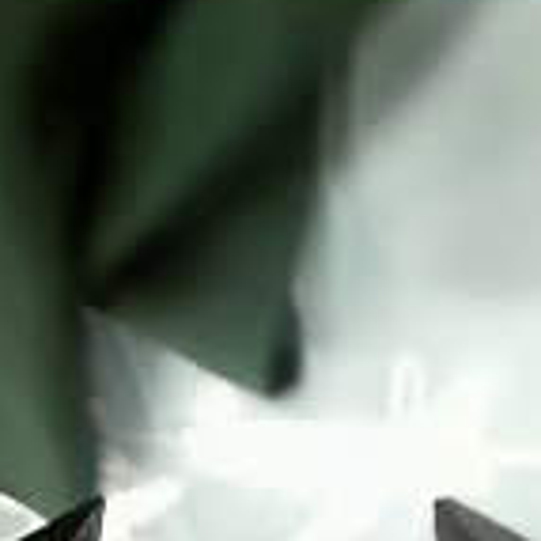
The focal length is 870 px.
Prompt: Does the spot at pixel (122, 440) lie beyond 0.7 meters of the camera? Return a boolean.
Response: False

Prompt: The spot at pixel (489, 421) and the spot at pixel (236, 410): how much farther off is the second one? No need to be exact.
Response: 0.05 meters more distance.

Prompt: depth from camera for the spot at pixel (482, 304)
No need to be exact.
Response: 0.19 meters, roughly.

